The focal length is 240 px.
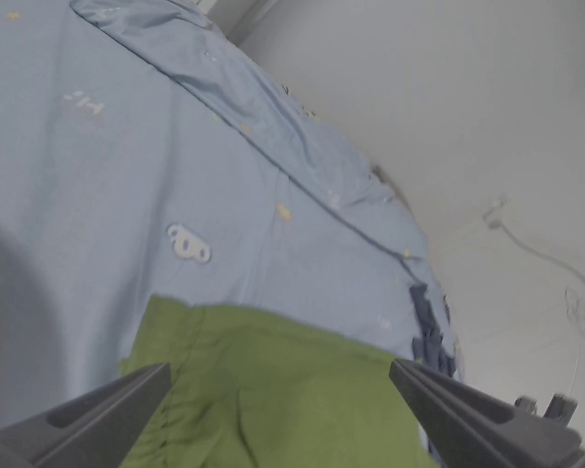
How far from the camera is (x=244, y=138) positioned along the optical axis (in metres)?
0.424

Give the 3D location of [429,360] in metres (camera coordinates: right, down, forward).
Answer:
(0.364, 0.324, 0.527)

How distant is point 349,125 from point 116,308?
153.9 centimetres

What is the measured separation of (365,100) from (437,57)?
1.640ft

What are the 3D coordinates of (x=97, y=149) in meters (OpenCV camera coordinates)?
(-0.197, -0.091, 0.193)

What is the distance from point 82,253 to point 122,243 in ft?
0.116

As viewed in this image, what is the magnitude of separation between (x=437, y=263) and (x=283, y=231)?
116.4cm

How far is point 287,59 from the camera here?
46.38 inches

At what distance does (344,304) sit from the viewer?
381mm

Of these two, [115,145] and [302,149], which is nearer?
[115,145]

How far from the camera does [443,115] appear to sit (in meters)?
1.285

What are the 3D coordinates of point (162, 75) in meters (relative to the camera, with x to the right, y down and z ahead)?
(-0.220, -0.279, 0.337)

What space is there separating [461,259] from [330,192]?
3.266 feet

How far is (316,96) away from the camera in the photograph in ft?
4.310

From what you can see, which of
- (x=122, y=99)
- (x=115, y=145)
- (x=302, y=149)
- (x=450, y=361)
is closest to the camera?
(x=115, y=145)

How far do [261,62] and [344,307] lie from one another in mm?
1381

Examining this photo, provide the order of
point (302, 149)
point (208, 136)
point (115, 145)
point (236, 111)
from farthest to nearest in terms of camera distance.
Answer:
point (302, 149) > point (236, 111) > point (208, 136) > point (115, 145)

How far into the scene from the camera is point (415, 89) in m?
1.209

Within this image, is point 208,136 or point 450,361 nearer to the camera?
point 208,136

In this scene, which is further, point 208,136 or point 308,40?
point 308,40

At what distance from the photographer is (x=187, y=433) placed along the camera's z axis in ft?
0.396

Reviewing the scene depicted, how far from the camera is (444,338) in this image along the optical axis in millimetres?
784

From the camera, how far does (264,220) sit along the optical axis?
337mm
